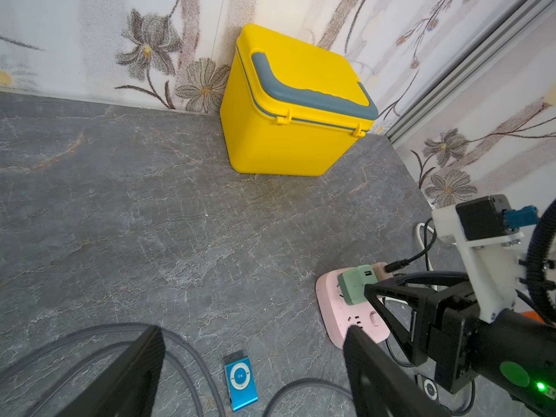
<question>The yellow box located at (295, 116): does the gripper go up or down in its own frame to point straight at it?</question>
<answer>Up</answer>
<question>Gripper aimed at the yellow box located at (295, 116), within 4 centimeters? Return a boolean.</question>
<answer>False</answer>
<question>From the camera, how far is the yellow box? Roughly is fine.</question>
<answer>31 centimeters</answer>
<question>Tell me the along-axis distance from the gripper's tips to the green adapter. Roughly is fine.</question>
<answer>17 centimeters</answer>
